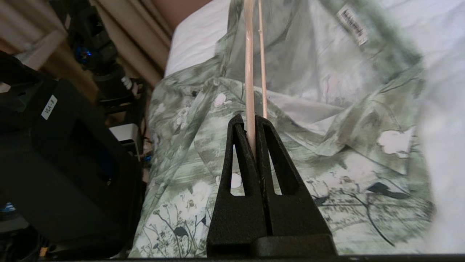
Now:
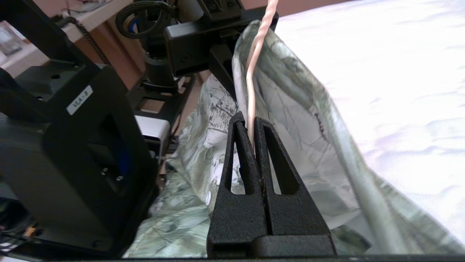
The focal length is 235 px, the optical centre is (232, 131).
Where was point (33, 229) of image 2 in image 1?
[46, 248]
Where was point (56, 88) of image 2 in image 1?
[26, 101]
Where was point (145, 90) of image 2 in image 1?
[104, 107]
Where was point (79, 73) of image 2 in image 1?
[40, 86]
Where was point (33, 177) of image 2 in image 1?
[32, 183]
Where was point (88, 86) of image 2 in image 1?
[52, 96]
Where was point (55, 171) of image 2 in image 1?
[49, 167]
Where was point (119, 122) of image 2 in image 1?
[89, 124]
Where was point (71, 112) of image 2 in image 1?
[46, 118]
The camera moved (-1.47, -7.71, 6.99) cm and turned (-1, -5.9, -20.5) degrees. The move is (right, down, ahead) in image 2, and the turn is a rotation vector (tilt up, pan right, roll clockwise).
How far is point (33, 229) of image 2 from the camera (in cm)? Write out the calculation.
Match in image 1: (46, 248)
Lens distortion: small
With the camera's turn undone = (46, 248) rotated by (1, 5.9, 20.5) degrees = (58, 172)
Shift in y = 172 − 229 = -57 px
Pixels from centre = 172 − 131 = 41 px
Depth = (focal length × move down − pixels from centre × move ahead) ÷ shift = (235 × (-7.71) − 41 × 6.99) ÷ (-57) = (-1811.85 − 286.59) ÷ (-57) = -2098.44 ÷ (-57) = 36.8 cm
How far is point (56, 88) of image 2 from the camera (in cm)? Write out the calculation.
Match in image 1: (26, 101)
Lens distortion: small
With the camera's turn undone = (26, 101) rotated by (1, 5.9, 20.5) degrees = (86, 38)
Shift in y = 38 − 88 = -50 px
Pixels from centre = 38 − 131 = -93 px
Depth = (focal length × move down − pixels from centre × move ahead) ÷ shift = (235 × (-7.71) − (-93) × 6.99) ÷ (-50) = (-1811.85 − (-650.07)) ÷ (-50) = -1161.78 ÷ (-50) = 23.2 cm
